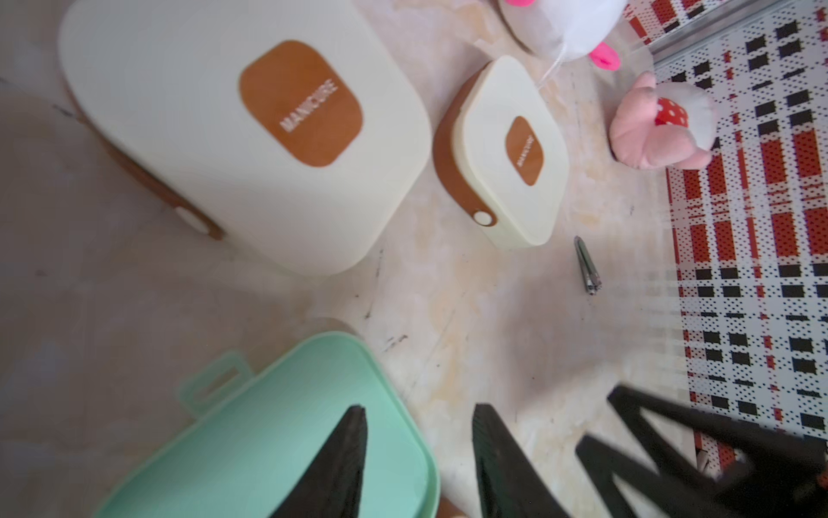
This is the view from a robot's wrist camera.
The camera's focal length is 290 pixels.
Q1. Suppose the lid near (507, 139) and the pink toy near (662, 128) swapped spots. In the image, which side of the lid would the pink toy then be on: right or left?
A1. left

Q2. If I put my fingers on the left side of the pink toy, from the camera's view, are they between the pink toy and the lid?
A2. yes

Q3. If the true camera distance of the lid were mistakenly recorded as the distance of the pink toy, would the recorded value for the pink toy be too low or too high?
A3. too low

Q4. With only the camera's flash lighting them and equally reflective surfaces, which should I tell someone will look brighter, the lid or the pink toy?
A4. the lid

